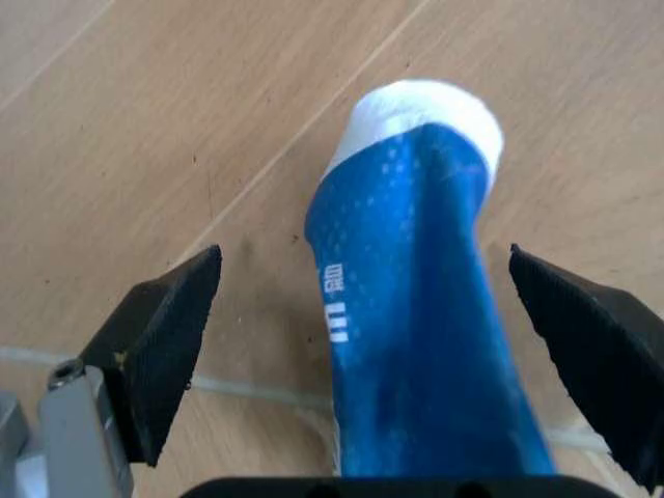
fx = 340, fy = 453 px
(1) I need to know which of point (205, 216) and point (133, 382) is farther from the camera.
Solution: point (205, 216)
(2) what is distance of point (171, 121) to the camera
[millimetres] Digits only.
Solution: 187
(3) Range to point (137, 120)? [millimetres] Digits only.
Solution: 190
